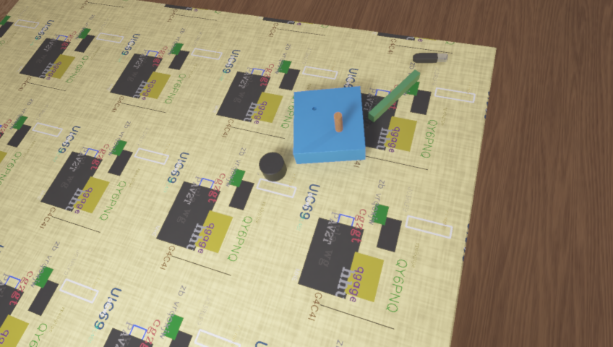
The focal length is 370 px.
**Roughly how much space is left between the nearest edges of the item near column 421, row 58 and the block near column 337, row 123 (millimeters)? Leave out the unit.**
108

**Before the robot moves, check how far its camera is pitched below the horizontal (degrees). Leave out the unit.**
63

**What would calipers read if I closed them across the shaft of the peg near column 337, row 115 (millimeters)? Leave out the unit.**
11

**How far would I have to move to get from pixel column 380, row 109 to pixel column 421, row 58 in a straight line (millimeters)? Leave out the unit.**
117

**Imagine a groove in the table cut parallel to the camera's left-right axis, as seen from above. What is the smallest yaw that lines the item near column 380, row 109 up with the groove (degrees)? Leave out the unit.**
44

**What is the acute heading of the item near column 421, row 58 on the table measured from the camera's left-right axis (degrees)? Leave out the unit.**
6

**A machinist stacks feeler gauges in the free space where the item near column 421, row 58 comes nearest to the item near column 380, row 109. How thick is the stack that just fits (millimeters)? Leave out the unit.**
24

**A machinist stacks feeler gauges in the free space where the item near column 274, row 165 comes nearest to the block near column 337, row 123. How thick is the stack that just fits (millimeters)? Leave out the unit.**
16

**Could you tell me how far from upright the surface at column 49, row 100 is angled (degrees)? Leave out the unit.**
90

